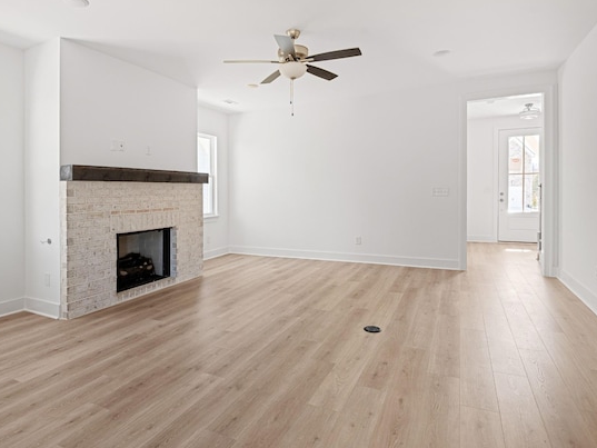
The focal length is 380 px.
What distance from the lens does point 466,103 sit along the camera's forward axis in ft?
18.2

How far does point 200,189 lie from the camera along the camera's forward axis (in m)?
5.32

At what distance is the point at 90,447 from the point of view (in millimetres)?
1701

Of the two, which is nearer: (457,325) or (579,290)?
(457,325)

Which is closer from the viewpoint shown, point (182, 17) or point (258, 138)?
point (182, 17)

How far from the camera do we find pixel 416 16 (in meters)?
3.38

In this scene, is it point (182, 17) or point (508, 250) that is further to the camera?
point (508, 250)

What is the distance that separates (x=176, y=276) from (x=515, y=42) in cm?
478

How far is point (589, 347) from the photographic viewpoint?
9.36ft

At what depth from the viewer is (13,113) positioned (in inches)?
146

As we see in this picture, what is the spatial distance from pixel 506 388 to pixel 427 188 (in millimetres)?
3987

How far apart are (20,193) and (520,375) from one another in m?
4.66

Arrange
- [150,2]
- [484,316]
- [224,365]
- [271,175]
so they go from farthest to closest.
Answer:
[271,175], [484,316], [150,2], [224,365]

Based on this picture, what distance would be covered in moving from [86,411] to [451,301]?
11.4ft

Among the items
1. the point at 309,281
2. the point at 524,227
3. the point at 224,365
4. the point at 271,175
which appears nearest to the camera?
the point at 224,365

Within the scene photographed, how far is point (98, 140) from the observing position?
13.0 ft

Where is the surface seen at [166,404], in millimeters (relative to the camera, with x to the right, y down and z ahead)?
(-735, 998, 2070)

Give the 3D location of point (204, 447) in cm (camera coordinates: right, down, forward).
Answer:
(-43, 102, 171)

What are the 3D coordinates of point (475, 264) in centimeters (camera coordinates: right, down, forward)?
(286, 65, 620)

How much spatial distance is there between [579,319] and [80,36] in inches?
211

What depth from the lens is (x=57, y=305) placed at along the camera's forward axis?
3.60 meters

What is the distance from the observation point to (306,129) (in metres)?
6.72

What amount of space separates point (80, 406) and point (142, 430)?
485 mm
